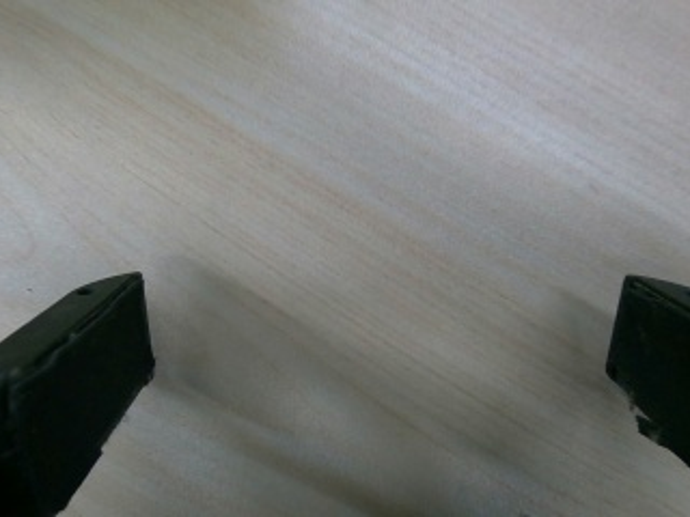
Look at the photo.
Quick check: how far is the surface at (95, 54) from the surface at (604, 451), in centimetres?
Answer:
14cm.
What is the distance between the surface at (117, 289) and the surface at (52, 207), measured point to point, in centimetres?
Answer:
4cm.
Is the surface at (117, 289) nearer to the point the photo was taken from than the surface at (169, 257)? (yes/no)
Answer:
Yes.
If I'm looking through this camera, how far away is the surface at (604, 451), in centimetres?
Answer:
10cm.
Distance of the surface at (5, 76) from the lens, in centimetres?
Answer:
10cm.
